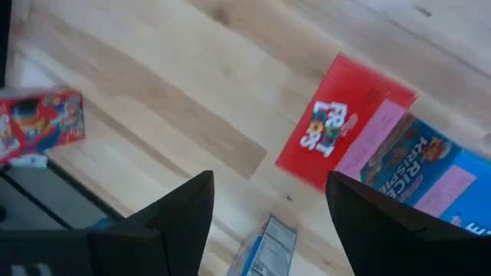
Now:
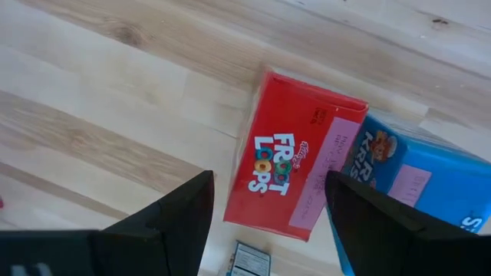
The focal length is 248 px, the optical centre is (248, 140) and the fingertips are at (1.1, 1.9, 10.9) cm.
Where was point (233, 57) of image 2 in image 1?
[309, 50]
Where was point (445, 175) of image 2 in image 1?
[489, 181]
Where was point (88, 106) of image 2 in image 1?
[173, 70]
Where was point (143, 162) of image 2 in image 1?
[206, 127]
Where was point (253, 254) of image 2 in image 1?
[282, 229]
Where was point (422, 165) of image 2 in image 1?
[469, 169]
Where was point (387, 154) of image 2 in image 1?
[439, 156]
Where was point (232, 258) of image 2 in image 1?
[263, 227]
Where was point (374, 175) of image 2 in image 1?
[421, 172]
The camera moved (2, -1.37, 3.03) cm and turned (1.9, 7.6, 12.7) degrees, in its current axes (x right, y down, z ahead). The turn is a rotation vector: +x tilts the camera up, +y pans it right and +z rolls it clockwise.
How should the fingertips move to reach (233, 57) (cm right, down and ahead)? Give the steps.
Match in image 1: (309, 50)
Lens distortion: small
Corrected for the turn = (309, 50) rotated by (-1.9, -7.6, -12.7) degrees = (255, 53)
Disparity in x = 255 - 233 = 22 px
Pixels from centre = 255 - 248 = 7 px
Depth = (focal length · move right - pixels from centre · move ahead) / disparity = (248 · 2 - 7 · 3.03) / 22 = (496 - 21.21) / 22 = 474.79 / 22 = 21.6 cm
Right of the camera = (x - centre x) · depth / focal length = (233 - 248) · 21.6 / 248 = -1.3 cm
Down from the camera = (y - centre y) · depth / focal length = (57 - 140) · 21.6 / 248 = -7.2 cm
Offset = (right, down, depth) - fingertips = (-1.3, -7.2, 21.6) - (1.1, 1.9, 10.9) = (-2.4, -9.1, 10.7) cm
If I closed now, would that point be between the fingertips? no
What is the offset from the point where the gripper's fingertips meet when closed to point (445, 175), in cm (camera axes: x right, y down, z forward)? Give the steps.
Match in image 1: (489, 181)
Lens distortion: small
Corrected for the turn = (489, 181) rotated by (-1.9, -7.6, -12.7) degrees = (436, 140)
Disparity in y = 140 - 175 = -35 px
Pixels from centre = 140 - 140 = 0 px
Depth = (focal length · move down - pixels from centre · move ahead) / disparity = (248 · (-1.37) - 0 · 3.03) / (-35) = (-339.76 - 0) / (-35) = -339.76 / (-35) = 9.7 cm
Right of the camera = (x - centre x) · depth / focal length = (445 - 248) · 9.7 / 248 = 7.7 cm
Down from the camera = (y - centre y) · depth / focal length = (175 - 140) · 9.7 / 248 = 1.4 cm
Offset = (right, down, depth) - fingertips = (7.7, 1.4, 9.7) - (1.1, 1.9, 10.9) = (6.6, -0.5, -1.2) cm
If I closed now, would that point be between the fingertips? no
